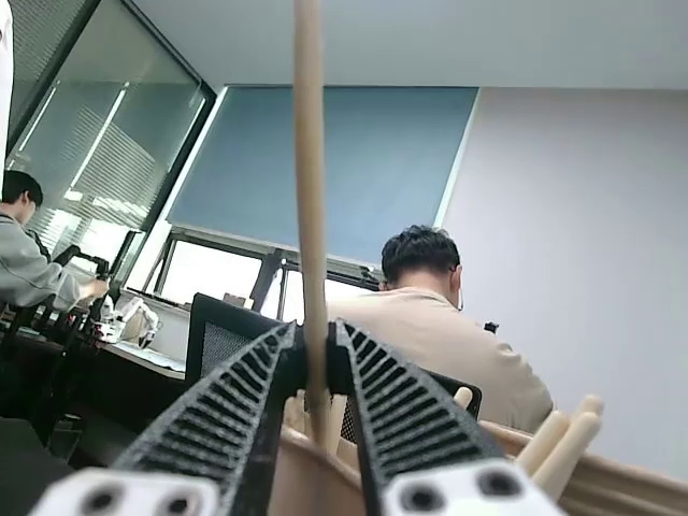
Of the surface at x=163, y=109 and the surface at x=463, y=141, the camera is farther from the surface at x=163, y=109.
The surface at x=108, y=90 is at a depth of 2.6 m.
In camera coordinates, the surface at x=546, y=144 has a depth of 2.0 m.
